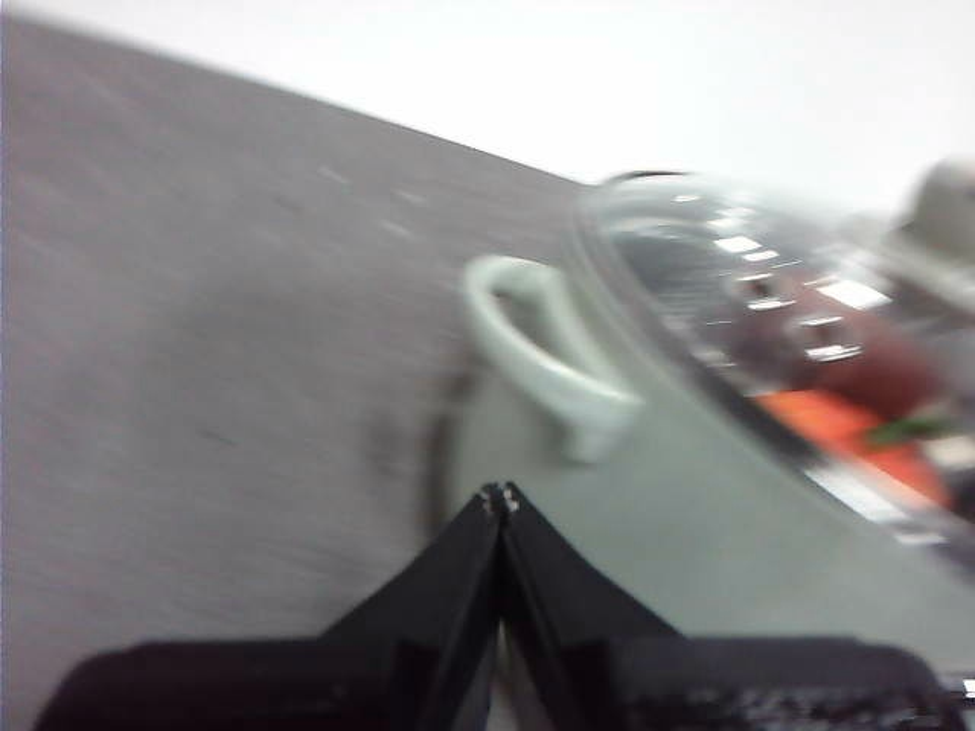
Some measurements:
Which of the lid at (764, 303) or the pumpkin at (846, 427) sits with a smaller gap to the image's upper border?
the lid

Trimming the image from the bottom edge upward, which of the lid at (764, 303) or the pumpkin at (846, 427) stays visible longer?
the lid

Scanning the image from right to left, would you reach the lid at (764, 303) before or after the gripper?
before

